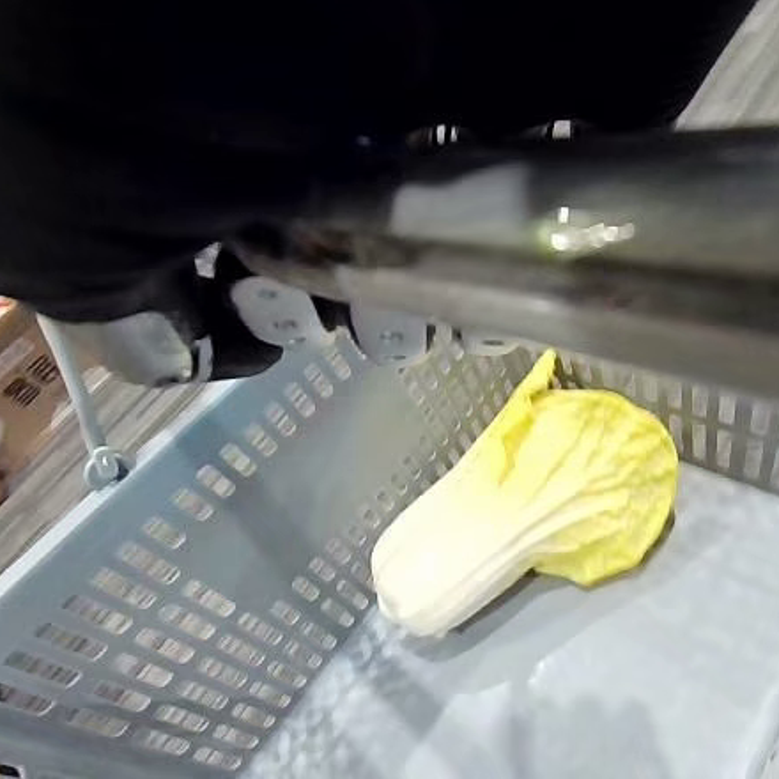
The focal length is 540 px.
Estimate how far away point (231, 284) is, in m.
0.088
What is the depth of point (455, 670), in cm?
28.4
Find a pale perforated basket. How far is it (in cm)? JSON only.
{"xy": [158, 602], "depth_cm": 22.7}
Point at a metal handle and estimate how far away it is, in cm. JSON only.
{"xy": [762, 215], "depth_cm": 4.1}
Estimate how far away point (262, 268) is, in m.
0.079
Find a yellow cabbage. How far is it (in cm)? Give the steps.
Location: (530, 523)
Edge pixels: (432, 636), (637, 407)
Size in the image = √((637 - 432)² + (636 - 407)²) = 307 px
Physical size ≈ 16.2 cm
Distance from the camera = focal length × physical size / size in the image = 540 × 16.2 / 307 = 28.5 cm
